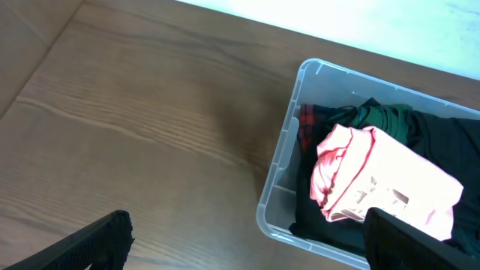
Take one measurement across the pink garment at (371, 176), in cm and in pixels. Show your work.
Actual size ≈ 18.9 cm
Opposite edges: (314, 167), (461, 192)
Apparent size = sqrt((461 - 314)^2 + (192 - 167)^2) = 149 px
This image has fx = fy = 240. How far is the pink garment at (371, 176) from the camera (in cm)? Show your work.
Distance from the camera = focal length * actual size / apparent size = 240 * 18.9 / 149 = 30.4 cm
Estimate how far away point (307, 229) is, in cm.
33.3
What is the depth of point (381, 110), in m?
0.353
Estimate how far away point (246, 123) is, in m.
0.488
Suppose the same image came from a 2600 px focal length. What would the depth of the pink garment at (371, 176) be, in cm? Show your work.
Distance from the camera = focal length * actual size / apparent size = 2600 * 18.9 / 149 = 329.8 cm
